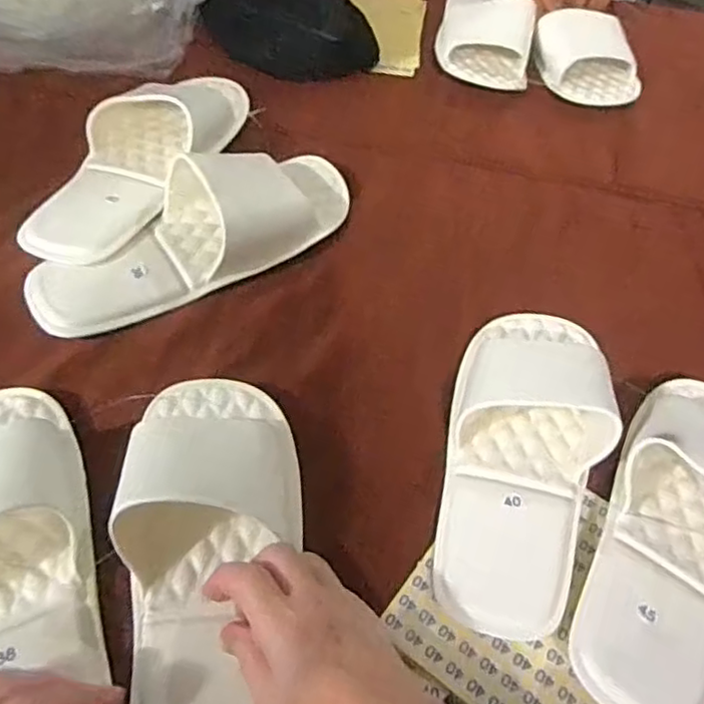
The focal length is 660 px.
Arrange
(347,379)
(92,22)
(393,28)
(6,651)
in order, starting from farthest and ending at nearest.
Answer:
1. (393,28)
2. (92,22)
3. (347,379)
4. (6,651)

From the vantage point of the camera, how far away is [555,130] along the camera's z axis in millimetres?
663

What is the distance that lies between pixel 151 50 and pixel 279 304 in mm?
371

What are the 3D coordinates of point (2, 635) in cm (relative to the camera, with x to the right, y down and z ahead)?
(-19.3, 15.6, 36.1)

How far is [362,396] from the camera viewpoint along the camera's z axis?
47.5 cm

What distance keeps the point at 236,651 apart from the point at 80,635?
94 millimetres

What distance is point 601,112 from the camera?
687 millimetres

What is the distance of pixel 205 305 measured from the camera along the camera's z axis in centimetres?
51.6

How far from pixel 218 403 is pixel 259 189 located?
0.184 metres

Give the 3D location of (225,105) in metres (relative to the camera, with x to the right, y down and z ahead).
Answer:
(-0.124, -0.241, 0.641)

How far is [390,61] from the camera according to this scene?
0.732 meters

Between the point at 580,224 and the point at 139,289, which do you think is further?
the point at 580,224

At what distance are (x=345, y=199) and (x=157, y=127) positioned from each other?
20.6 cm

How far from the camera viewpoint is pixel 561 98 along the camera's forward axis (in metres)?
0.695

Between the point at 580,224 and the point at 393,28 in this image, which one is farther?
the point at 393,28

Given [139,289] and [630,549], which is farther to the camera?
[139,289]

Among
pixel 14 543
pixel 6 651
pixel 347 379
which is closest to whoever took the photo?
pixel 6 651

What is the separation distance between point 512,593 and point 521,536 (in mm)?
35

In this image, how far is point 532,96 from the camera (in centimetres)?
69.6

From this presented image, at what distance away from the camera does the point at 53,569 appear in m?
0.385

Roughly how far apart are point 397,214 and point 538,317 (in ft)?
0.509

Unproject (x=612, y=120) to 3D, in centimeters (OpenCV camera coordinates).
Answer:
(27.0, -23.9, 67.9)

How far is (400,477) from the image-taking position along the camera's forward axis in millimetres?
437
